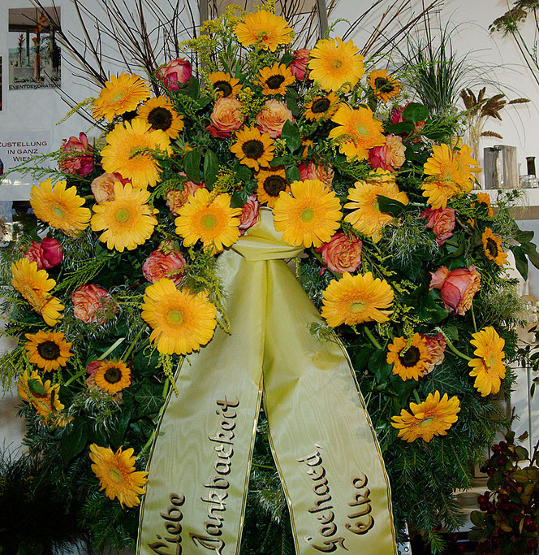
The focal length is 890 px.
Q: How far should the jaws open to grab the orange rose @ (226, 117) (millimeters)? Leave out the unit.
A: 64
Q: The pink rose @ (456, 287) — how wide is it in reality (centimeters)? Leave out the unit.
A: 7.2
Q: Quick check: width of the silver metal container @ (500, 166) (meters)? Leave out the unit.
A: 0.094
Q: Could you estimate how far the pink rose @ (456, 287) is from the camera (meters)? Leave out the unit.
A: 1.322
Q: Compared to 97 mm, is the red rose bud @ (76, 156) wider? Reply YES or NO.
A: NO
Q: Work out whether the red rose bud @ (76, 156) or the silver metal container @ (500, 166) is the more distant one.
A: silver metal container
